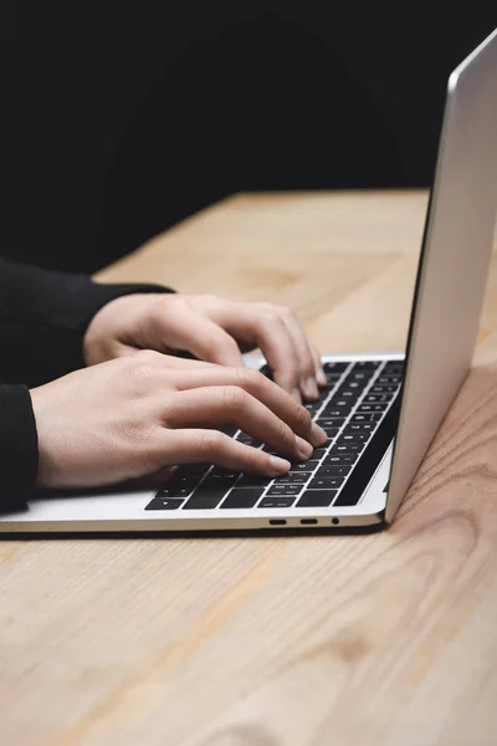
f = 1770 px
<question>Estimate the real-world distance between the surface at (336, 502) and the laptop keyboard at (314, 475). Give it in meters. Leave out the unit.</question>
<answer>0.042</answer>
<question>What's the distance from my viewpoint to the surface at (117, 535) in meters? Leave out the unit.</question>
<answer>1.034</answer>
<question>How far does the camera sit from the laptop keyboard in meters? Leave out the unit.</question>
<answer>1.055</answer>
